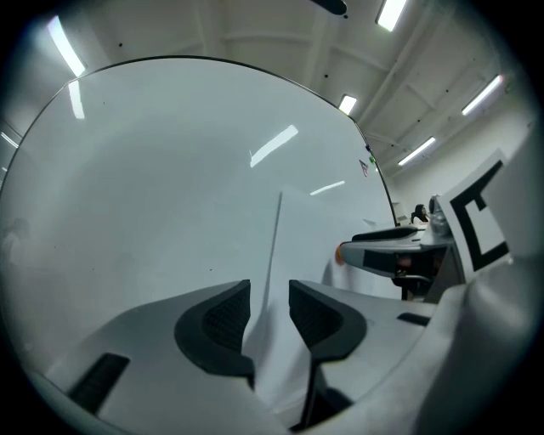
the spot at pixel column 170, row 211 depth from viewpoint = 10.5cm
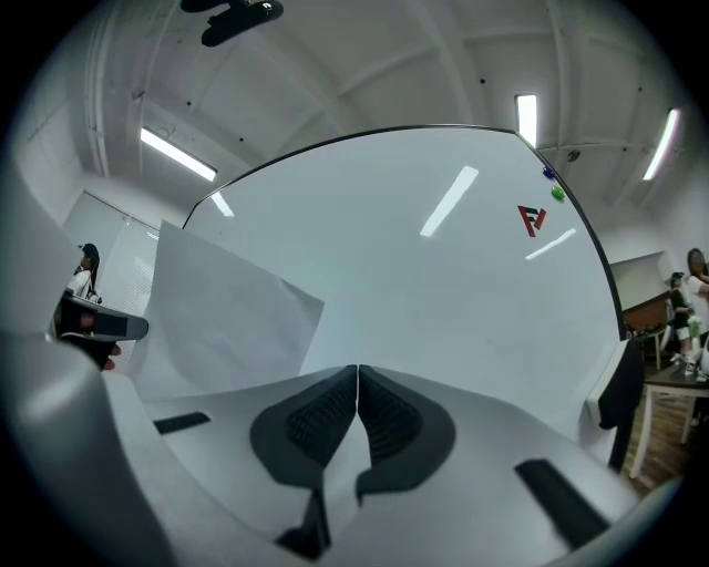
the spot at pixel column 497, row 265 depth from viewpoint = 16.4cm
